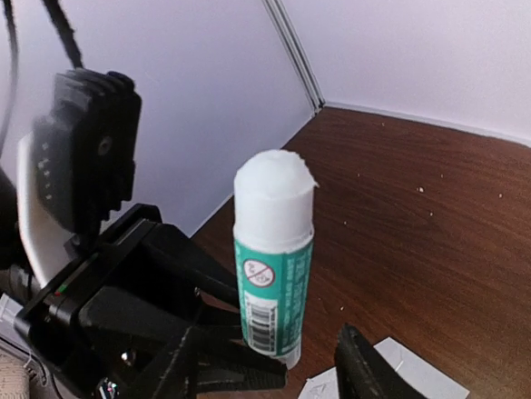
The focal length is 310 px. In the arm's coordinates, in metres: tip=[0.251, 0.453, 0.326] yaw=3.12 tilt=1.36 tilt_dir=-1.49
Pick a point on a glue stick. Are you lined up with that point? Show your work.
Glue stick: at (274, 184)
Going straight down, the gripper lands: below the image
Gap right in the image ≈ 0.025 m
Gap up in the image ≈ 0.019 m
Image right, in the arm's axes = (cos(yaw), sin(yaw)) = (cos(3.12), sin(3.12)) = (-1.000, 0.022)
Image up, in the arm's axes = (-sin(yaw), cos(yaw)) = (-0.022, -1.000)
Move = gap right · image right + gap up · image up = 0.025 · (-1.000, 0.022) + 0.019 · (-0.022, -1.000) = (-0.025, -0.018) m
New position = tip + move = (0.251, 0.453) + (-0.025, -0.018) = (0.226, 0.435) m
Length of the move = √((-0.025)² + (-0.018)²) = 0.031 m
Lined up (within 0.02 m)? 0.031 ≥ 0.02, so no
